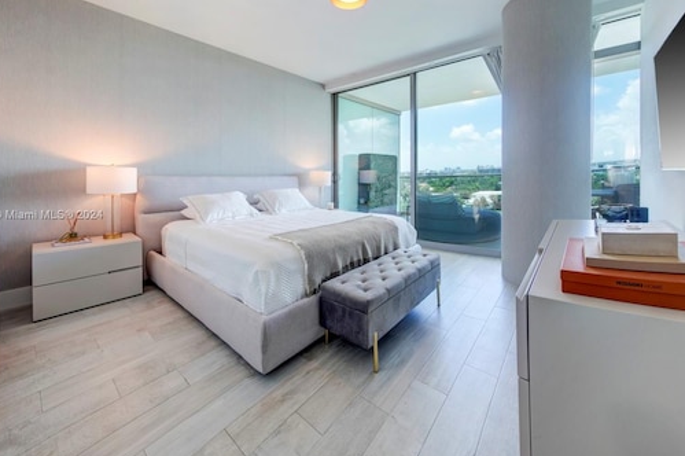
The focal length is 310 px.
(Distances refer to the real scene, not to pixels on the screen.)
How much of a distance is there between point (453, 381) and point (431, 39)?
138 inches

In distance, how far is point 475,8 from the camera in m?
2.77

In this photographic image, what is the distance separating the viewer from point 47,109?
112 inches

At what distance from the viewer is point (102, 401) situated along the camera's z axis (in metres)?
1.64

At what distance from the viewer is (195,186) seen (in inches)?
142

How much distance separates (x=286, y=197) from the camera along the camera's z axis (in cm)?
403

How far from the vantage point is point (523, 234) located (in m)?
2.81

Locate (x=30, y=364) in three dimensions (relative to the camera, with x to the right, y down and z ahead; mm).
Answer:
(-1766, 775, 1955)

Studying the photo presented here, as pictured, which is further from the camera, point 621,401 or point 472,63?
point 472,63

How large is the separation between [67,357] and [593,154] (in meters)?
4.46

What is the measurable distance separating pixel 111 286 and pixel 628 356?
3.39 meters

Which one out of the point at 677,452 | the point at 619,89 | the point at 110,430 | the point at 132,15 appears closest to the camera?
the point at 677,452

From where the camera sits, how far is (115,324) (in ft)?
7.97

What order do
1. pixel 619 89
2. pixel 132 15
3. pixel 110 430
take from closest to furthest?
pixel 110 430, pixel 619 89, pixel 132 15

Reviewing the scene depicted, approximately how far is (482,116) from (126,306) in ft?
13.8

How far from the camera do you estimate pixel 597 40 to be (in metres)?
2.77

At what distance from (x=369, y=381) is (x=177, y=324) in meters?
1.54

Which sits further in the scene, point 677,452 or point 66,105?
point 66,105

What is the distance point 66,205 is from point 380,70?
12.7ft

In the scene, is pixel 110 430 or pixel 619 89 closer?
pixel 110 430

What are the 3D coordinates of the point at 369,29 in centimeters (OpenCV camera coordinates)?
(32, -217, 323)

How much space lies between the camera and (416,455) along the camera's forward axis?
1231mm

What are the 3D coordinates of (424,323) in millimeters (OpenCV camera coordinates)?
(625, 697, 2246)
